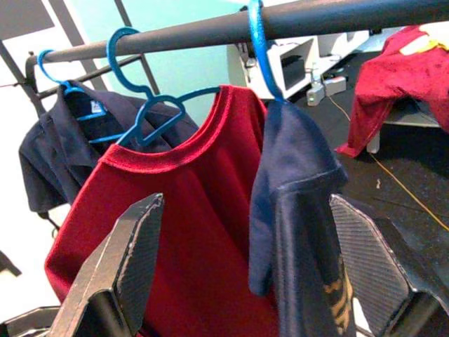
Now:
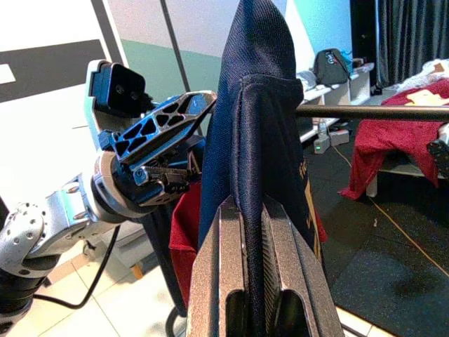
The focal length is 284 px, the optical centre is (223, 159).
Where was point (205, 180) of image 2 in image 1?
moved
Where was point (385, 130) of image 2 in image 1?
[393, 73]
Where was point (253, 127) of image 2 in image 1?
moved
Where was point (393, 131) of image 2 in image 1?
[403, 74]
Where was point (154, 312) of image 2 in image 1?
hidden
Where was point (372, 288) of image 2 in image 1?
hidden
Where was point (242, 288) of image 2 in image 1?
moved
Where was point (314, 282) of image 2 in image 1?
on the gripper
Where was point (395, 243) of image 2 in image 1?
[401, 208]
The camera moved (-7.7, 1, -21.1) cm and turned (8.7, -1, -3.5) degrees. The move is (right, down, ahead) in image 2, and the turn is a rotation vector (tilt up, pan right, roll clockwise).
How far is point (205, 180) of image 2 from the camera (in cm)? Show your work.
Match in image 1: it moved, so can't triangulate
Estimated depth: about 12.8 cm
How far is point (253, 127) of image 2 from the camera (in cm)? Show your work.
Match in image 1: it moved, so can't triangulate
Estimated depth: about 10.1 cm
